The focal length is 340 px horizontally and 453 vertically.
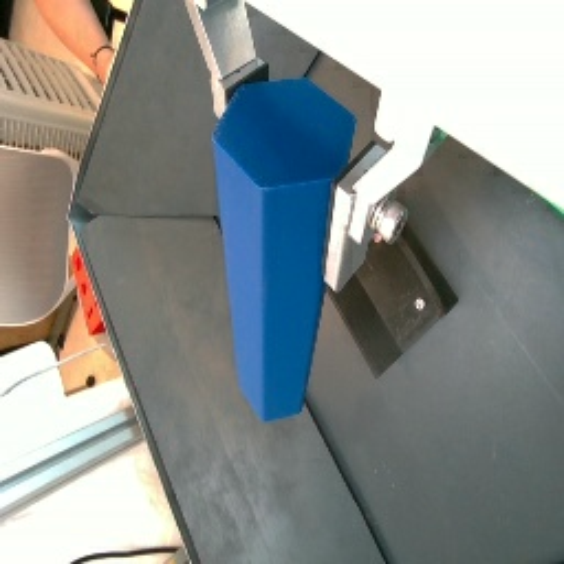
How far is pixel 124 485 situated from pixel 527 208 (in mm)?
582

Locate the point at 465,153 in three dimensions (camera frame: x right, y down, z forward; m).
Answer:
(0.199, -0.101, 0.357)

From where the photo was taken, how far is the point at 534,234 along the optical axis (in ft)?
1.080

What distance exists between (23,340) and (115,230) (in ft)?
6.643

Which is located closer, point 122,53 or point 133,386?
point 122,53

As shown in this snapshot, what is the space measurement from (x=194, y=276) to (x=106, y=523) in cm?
29.0

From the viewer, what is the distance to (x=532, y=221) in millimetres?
329

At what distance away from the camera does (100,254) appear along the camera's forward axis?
1.806 ft

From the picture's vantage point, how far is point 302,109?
128 mm

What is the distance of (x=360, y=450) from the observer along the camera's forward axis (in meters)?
0.455

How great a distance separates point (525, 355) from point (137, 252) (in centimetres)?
52.6

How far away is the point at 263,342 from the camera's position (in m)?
0.163

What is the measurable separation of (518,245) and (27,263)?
1025 mm

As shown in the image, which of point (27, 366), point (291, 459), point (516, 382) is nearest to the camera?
point (516, 382)

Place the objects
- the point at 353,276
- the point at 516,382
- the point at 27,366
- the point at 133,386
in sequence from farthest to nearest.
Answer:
the point at 27,366, the point at 133,386, the point at 353,276, the point at 516,382

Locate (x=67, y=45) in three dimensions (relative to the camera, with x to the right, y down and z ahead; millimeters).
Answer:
(-556, -475, 909)

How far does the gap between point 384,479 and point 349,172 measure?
412 millimetres

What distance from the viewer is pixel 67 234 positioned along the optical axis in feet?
2.991

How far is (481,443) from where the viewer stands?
36.9cm

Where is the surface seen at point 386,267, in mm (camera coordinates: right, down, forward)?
(132, -13, 408)

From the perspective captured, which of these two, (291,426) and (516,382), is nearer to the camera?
(516,382)

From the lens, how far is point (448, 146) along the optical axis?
36.7 centimetres
